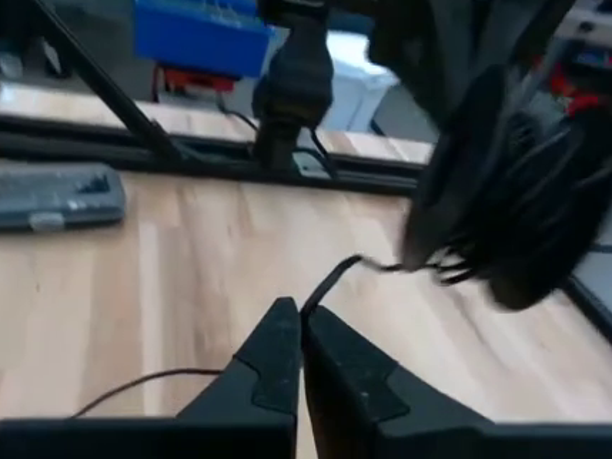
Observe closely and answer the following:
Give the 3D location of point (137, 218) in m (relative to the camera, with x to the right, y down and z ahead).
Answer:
(-0.182, -0.012, 0.481)

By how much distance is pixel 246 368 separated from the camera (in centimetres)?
7.0

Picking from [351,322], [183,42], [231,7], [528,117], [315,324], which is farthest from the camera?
[231,7]

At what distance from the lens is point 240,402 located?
0.196ft

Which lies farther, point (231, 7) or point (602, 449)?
point (231, 7)

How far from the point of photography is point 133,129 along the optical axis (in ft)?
1.67

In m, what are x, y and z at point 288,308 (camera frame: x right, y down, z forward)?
(-0.004, 0.017, 0.101)

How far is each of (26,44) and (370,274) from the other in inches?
92.85

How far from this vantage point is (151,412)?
32.8cm

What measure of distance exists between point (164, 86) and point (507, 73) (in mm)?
2141

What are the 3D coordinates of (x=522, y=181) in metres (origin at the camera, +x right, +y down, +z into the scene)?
(0.059, -0.013, 0.133)

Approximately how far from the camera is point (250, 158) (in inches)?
24.24

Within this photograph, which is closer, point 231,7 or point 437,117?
point 437,117

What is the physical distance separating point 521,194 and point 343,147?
2.084 ft

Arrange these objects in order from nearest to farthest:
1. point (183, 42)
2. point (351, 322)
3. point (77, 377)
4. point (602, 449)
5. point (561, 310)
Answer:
point (602, 449) < point (77, 377) < point (351, 322) < point (561, 310) < point (183, 42)

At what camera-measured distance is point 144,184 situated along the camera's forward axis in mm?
530

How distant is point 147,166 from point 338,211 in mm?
250

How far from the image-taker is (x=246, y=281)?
1.517ft

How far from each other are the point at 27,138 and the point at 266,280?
0.32 m

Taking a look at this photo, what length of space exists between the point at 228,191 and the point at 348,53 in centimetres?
131.0

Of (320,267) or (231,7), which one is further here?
(231,7)

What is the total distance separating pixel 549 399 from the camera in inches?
18.69

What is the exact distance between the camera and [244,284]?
18.10 inches
